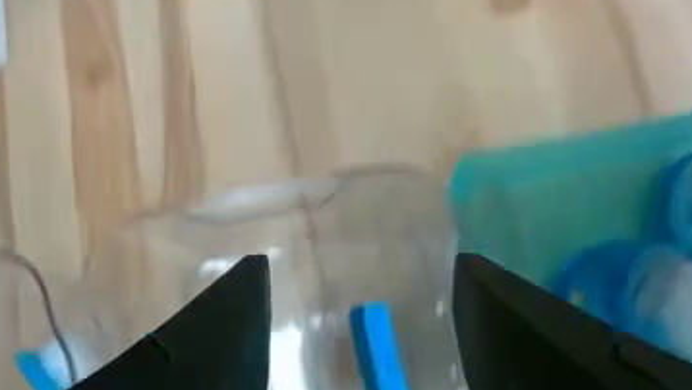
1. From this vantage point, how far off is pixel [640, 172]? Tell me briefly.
About 37.2 cm.
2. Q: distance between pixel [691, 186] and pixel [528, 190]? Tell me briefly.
8.5 cm
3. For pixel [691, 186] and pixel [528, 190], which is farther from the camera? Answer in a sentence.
Pixel [528, 190] is the more distant one.
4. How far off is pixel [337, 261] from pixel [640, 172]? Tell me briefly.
Just about 18.4 cm.
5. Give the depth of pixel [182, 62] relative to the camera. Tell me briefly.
Looks like 40.8 cm.
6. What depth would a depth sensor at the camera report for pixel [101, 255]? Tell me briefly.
Close to 38.5 cm.
